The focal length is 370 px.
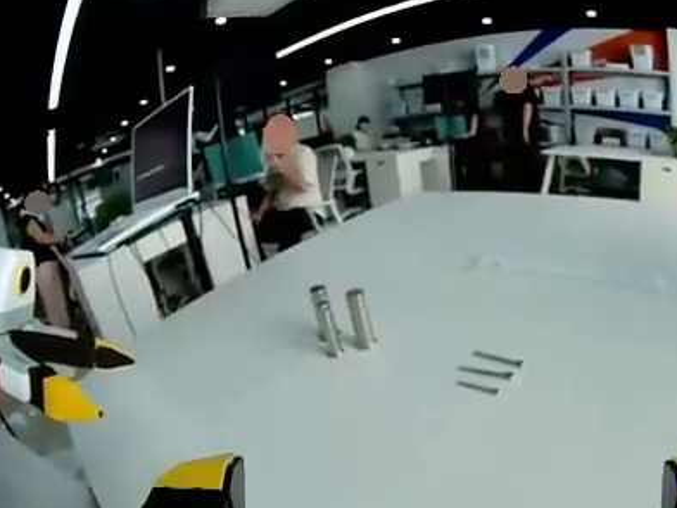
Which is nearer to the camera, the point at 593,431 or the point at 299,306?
the point at 593,431

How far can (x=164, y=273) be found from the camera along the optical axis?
260.6cm

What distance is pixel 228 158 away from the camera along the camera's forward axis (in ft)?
6.36

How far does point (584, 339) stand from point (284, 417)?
311 mm

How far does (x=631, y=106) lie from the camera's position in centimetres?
338.5

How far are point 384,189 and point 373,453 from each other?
3.54m

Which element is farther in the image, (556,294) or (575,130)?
(575,130)

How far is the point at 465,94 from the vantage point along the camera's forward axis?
3.68 m

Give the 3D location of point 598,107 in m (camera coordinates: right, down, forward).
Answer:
(3.184, -2.071, 3.653)

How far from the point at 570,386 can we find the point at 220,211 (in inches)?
85.19

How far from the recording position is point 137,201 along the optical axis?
0.93 m

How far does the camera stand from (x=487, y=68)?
15.310 ft

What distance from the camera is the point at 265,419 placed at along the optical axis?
31.4cm

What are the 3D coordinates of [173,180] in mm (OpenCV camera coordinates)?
(-391, -176, 787)

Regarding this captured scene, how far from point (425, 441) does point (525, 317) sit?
210mm

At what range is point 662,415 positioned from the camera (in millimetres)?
183
